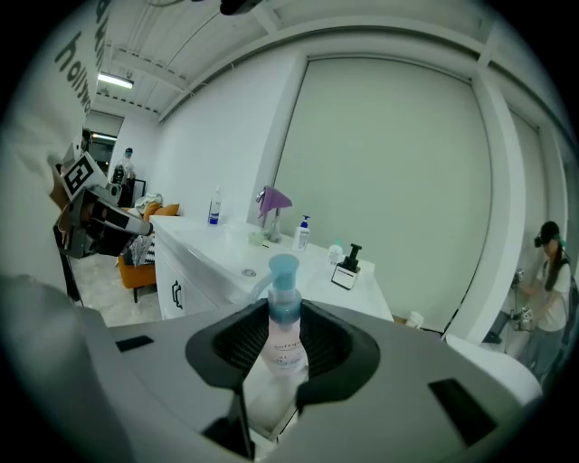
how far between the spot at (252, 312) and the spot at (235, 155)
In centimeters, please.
111.5 cm.

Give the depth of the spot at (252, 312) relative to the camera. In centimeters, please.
8.7 cm.

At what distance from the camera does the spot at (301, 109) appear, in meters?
0.874 m.

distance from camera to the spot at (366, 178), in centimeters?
72.1 cm.

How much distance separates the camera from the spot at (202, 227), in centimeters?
68.3 cm.

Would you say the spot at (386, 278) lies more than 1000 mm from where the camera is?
No.

